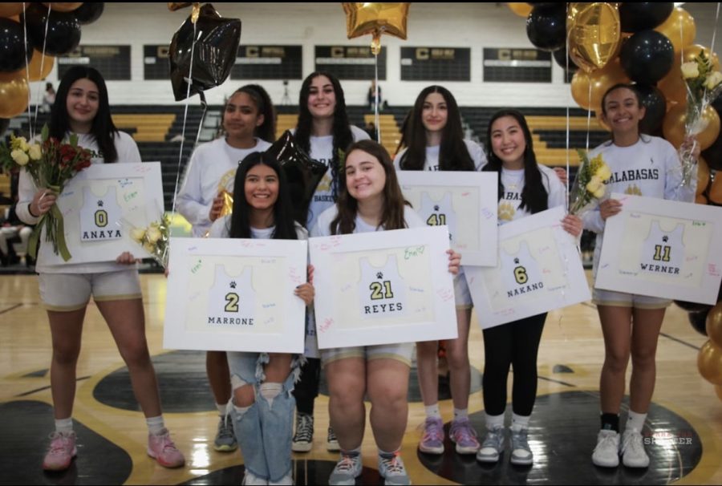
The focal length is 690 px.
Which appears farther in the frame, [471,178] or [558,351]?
[558,351]

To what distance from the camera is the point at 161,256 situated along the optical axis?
2.53m

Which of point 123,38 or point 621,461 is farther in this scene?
point 123,38

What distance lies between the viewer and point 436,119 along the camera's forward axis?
2.79 meters

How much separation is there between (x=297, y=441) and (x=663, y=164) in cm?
187

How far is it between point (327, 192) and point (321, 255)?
48 cm

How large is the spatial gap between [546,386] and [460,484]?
145 cm

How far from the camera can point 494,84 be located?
53.7 feet

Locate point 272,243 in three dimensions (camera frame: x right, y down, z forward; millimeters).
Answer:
(-303, 1, 2348)

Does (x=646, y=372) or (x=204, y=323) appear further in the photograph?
(x=646, y=372)

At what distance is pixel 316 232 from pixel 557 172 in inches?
41.1

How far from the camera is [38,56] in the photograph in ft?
10.9

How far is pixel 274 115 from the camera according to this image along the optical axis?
307 cm

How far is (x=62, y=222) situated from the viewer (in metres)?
2.60

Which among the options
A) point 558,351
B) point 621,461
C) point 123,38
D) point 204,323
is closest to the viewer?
point 204,323

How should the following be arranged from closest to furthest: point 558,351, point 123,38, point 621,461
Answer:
point 621,461 < point 558,351 < point 123,38

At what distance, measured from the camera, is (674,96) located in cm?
322

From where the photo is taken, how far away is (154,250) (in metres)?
2.52

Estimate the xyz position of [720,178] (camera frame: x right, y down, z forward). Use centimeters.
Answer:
(169, -30, 323)

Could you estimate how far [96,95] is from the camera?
8.67 ft

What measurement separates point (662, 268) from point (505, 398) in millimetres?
808

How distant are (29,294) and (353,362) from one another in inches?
223

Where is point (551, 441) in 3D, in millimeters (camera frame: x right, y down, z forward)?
(828, 863, 2984)
